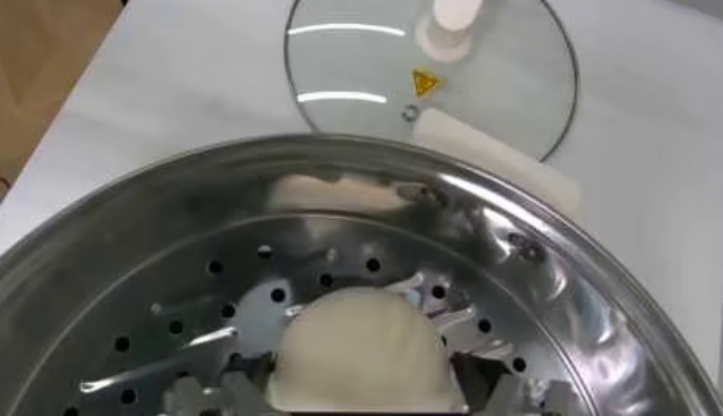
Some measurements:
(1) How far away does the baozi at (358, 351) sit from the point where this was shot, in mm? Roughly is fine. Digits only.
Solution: 230
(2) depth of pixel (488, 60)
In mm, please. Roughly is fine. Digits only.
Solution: 526
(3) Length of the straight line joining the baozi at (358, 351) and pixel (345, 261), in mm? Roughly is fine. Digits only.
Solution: 46
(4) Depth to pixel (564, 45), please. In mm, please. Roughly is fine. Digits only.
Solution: 550
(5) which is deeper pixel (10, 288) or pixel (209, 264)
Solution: pixel (209, 264)
